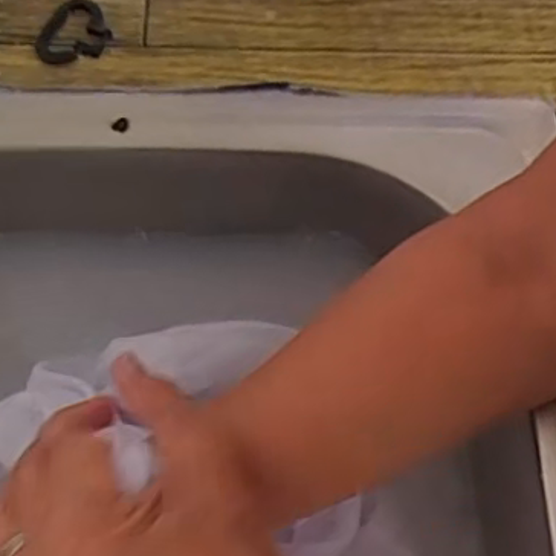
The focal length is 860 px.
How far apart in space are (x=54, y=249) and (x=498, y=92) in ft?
0.817

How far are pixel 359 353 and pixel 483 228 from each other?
0.217ft

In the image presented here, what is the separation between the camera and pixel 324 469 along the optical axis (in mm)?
340

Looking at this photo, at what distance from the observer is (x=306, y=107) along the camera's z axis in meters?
0.427

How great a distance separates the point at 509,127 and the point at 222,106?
0.139m

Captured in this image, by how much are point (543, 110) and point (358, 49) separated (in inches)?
3.78

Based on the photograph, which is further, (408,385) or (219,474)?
(408,385)

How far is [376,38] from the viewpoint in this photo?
0.455 meters

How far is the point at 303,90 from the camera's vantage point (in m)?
0.432

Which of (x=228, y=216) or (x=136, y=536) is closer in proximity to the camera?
(x=136, y=536)

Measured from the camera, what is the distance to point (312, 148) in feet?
1.393

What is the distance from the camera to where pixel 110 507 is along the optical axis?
0.916 ft

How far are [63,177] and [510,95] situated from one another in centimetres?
22.8

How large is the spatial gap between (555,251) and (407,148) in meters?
0.138

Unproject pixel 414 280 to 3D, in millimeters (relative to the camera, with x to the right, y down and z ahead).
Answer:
(52, 1, 337)

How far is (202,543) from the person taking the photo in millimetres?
283

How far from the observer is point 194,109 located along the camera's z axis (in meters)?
0.423

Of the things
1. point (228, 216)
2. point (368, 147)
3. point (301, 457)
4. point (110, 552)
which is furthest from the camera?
point (228, 216)

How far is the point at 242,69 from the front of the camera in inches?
17.20

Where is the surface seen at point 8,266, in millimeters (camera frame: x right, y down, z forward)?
(-151, -6, 473)

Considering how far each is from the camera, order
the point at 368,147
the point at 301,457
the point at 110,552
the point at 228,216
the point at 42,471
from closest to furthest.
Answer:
the point at 110,552, the point at 42,471, the point at 301,457, the point at 368,147, the point at 228,216

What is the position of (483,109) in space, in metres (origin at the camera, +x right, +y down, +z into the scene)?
(0.099, -0.081, 0.431)

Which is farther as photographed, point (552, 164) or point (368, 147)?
point (368, 147)
